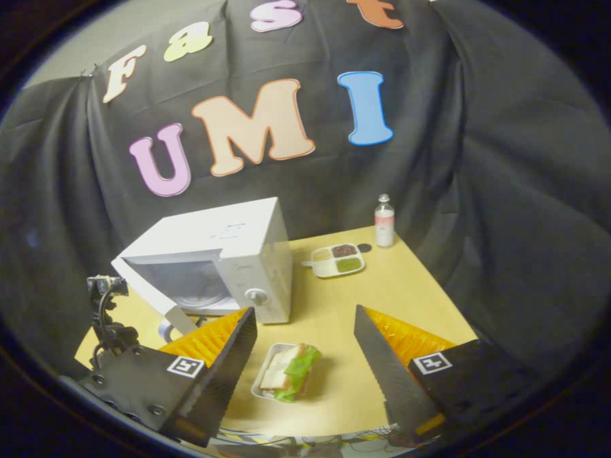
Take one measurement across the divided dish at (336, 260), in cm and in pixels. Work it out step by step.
Real span ~ 16.8 cm
Edges: (308, 265), (361, 255)
Span in the image = sqrt((361 - 308)**2 + (265 - 255)**2) = 54 px
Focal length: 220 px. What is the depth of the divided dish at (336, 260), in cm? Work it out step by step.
Distance from the camera = focal length * real span / span in the image = 220 * 16.8 / 54 = 68.4 cm
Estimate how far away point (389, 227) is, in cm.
64.3
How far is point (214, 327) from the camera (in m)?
0.108
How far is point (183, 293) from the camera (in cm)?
54.1
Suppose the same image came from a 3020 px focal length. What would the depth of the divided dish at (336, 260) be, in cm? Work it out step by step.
Distance from the camera = focal length * real span / span in the image = 3020 * 16.8 / 54 = 939.6 cm
